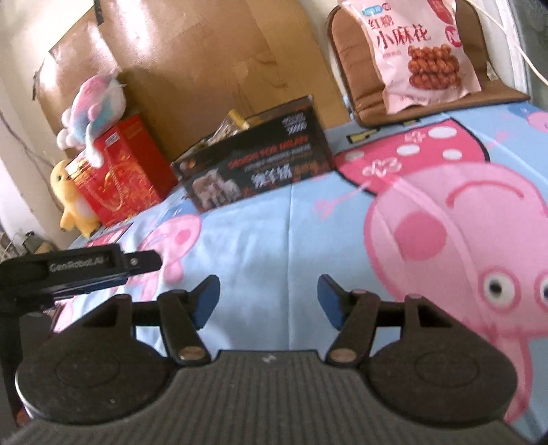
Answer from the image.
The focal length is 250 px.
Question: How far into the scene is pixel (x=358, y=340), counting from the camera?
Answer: Roughly 6.2 centimeters.

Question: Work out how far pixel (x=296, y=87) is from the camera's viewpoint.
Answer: It's roughly 45.1 centimeters from the lens.

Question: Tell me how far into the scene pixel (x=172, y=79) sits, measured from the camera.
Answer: I'd estimate 45.4 centimeters.

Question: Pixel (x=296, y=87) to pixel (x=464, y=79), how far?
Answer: They're about 33.0 centimeters apart.

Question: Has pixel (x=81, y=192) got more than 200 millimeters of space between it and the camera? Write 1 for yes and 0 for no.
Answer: 1

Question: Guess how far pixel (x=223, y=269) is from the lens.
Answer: Somewhere near 22.8 centimeters.

